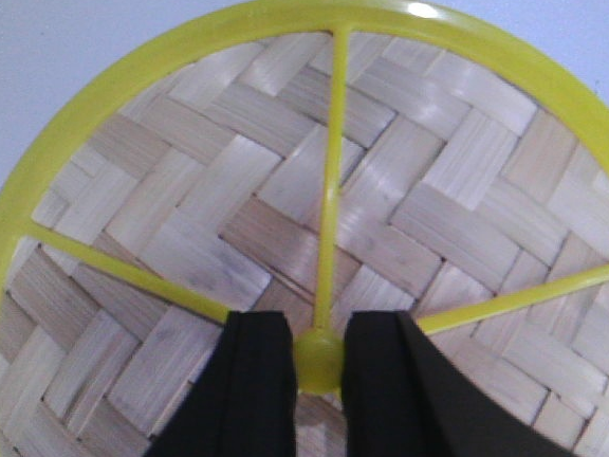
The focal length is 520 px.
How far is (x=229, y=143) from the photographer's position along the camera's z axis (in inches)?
5.83

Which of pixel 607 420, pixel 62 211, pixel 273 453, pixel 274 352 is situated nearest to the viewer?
pixel 273 453

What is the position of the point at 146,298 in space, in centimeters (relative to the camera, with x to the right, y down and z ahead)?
(-4.2, 1.8, 13.9)

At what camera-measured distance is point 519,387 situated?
0.13m

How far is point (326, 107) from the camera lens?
0.15m

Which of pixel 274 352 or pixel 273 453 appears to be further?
pixel 274 352

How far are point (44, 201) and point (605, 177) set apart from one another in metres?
0.16

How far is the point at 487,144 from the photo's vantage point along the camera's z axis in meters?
0.14

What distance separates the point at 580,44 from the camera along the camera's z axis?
299mm

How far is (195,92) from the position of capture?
0.15m

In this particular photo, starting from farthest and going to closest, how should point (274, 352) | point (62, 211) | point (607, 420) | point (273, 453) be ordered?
point (62, 211) → point (607, 420) → point (274, 352) → point (273, 453)

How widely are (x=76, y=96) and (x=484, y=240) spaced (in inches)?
4.88

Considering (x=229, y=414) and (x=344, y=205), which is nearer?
(x=229, y=414)

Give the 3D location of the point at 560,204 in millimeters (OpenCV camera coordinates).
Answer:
(70, -7, 143)

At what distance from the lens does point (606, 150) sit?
14.9cm

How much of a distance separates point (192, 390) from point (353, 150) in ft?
0.26

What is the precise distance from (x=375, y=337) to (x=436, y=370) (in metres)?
0.02

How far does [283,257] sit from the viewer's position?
0.14 meters

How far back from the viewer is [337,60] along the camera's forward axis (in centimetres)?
15.2

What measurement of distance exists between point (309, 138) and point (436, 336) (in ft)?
0.20

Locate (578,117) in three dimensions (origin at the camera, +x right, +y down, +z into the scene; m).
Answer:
(0.080, -0.032, 0.150)

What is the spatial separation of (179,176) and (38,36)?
241 mm
